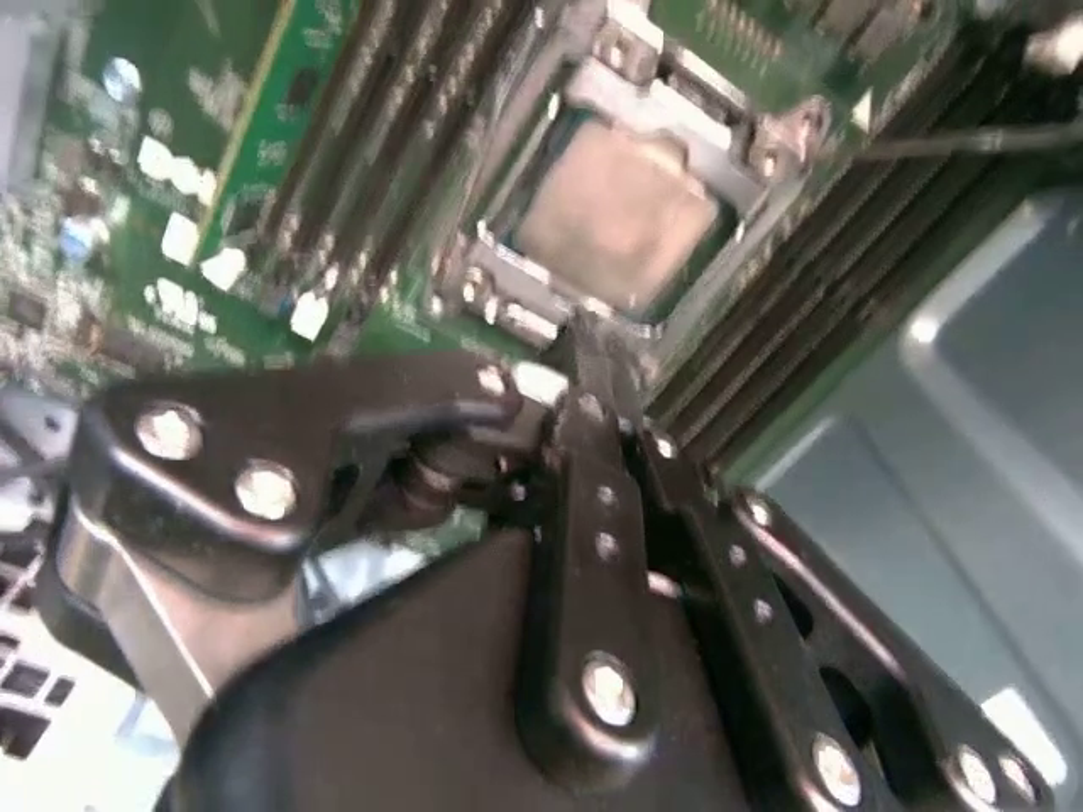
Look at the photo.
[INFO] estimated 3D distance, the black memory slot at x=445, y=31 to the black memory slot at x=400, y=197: 41 millimeters
